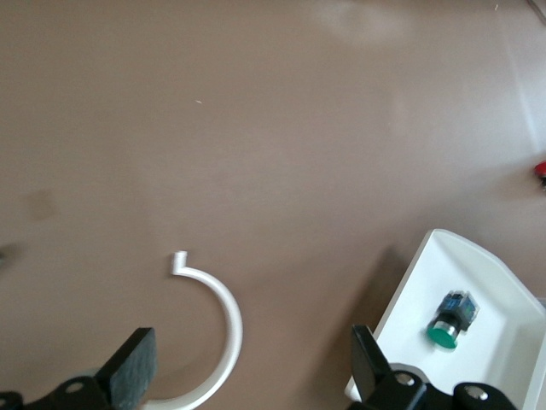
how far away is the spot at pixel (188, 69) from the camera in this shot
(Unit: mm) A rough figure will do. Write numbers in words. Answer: four hundred thirty-six millimetres
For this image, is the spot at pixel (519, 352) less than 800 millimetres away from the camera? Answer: yes
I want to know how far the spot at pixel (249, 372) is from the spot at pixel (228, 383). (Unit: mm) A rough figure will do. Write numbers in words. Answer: twenty-nine millimetres
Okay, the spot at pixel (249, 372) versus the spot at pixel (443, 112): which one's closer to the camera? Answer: the spot at pixel (249, 372)
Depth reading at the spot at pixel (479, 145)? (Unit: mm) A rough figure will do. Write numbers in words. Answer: six hundred eighty-two millimetres
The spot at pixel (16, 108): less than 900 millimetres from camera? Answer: yes
